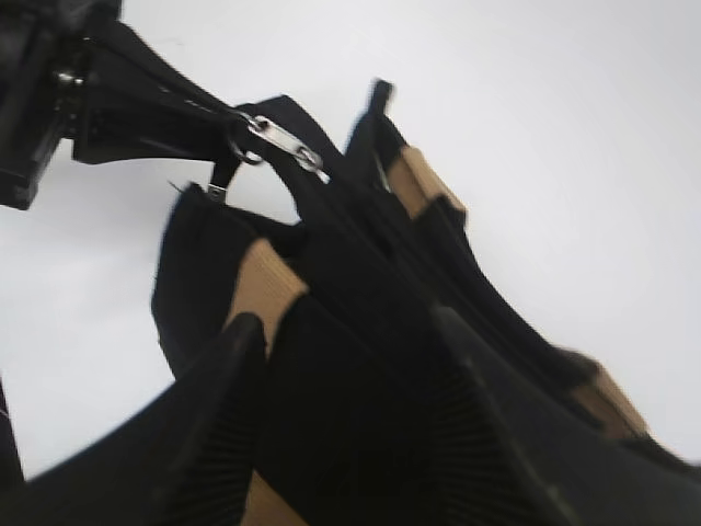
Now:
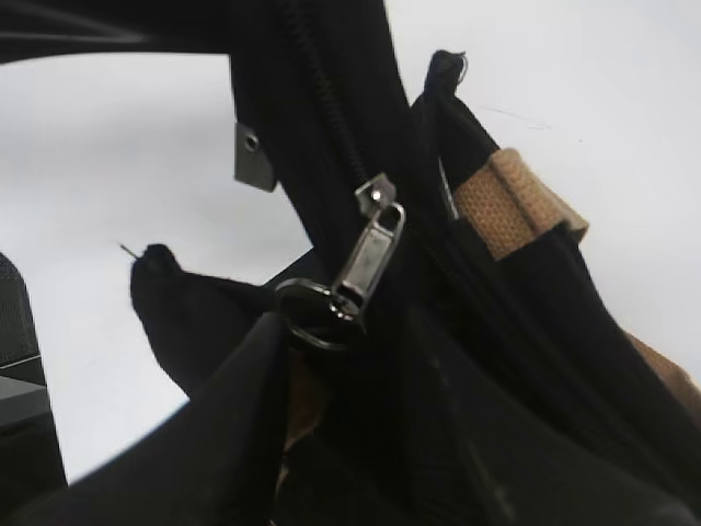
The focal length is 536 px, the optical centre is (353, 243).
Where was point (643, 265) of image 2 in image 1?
[490, 229]
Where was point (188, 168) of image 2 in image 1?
[118, 168]
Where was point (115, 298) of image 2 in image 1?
[55, 275]
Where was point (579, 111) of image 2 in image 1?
[436, 118]
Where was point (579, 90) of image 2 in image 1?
[435, 103]
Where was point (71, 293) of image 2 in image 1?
[15, 273]
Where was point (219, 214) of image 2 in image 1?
[147, 203]
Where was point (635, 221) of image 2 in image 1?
[483, 197]
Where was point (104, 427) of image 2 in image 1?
[49, 383]
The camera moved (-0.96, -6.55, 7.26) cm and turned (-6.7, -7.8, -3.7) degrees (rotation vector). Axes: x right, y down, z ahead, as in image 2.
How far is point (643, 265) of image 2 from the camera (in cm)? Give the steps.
In image 1: (490, 229)
Lens distortion: small
With the camera's turn undone = (490, 229) rotated by (6.7, 7.8, 3.7) degrees = (576, 175)
Parallax in y = 175 - 265 = -90 px
Pixels from centre = 175 - 243 = -68 px
Depth = (focal length * move down - pixels from centre * move ahead) / parallax = (536 * (-6.55) - (-68) * 7.26) / (-90) = (-3510.8 - (-493.68)) / (-90) = -3017.12 / (-90) = 33.5 cm
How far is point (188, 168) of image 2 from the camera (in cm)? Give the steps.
In image 1: (118, 168)
Lens distortion: small
With the camera's turn undone = (118, 168) rotated by (6.7, 7.8, 3.7) degrees = (203, 95)
Parallax in y = 95 - 168 = -73 px
Pixels from centre = 95 - 243 = -148 px
Depth = (focal length * move down - pixels from centre * move ahead) / parallax = (536 * (-6.55) - (-148) * 7.26) / (-73) = (-3510.8 - (-1074.48)) / (-73) = -2436.32 / (-73) = 33.4 cm
